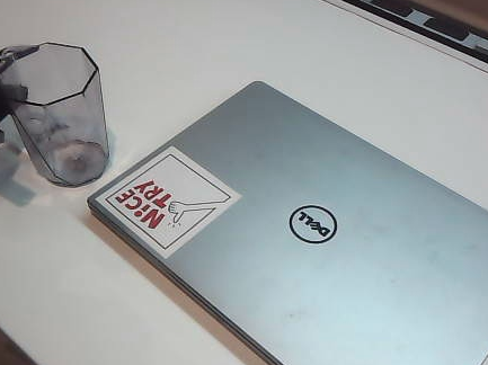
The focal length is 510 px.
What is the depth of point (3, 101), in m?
0.401
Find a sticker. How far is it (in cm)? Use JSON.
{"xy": [167, 202], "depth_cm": 44.1}
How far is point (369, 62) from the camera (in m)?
0.590
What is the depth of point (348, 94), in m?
0.559
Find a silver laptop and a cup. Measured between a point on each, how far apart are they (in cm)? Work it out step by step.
Silver laptop: at (372, 284), depth ≈ 39.6 cm
Cup: at (50, 81), depth ≈ 44.4 cm
Gap in the image plane ≈ 31.6 cm
Depth gap = 44.4 - 39.6 = 4.8 cm
Total distance = sqrt(gap in the image plane^2 + depth gap^2) = sqrt(31.6^2 + 4.8^2) = 32.0 cm
